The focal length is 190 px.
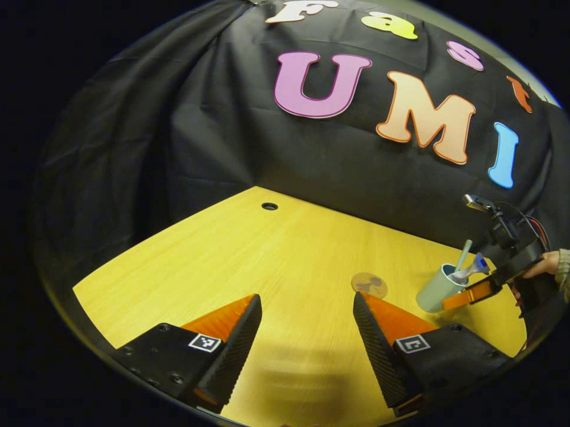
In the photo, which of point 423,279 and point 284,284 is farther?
point 423,279

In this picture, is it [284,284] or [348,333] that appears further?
[284,284]

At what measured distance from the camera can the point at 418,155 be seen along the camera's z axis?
460 millimetres

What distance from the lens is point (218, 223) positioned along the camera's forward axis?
0.456 metres

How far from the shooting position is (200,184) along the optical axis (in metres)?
0.686

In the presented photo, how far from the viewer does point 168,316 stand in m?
0.199

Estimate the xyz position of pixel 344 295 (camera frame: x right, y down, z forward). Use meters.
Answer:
(0.104, 0.169, 0.304)

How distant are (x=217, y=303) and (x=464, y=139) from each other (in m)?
0.816

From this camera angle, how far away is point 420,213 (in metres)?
0.539

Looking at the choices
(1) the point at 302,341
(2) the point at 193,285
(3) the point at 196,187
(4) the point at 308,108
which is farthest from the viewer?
(3) the point at 196,187

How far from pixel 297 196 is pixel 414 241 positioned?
46.3cm

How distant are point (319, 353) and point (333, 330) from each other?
5.4 cm

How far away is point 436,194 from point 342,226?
13.89 inches

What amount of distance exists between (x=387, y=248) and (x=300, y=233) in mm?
259

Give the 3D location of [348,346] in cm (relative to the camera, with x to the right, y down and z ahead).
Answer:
(8.4, 22.1, 20.1)

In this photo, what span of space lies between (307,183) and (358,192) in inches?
6.95

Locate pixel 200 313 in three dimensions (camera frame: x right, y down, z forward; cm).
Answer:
(-13.0, 16.2, 22.3)

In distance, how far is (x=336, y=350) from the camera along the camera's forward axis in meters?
0.196

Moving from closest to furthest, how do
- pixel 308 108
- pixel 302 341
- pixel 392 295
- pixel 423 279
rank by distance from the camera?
pixel 302 341, pixel 392 295, pixel 423 279, pixel 308 108

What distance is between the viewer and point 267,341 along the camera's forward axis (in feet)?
0.669

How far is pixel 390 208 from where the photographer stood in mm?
576

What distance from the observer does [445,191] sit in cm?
46.5

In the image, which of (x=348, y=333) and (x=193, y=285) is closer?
(x=348, y=333)
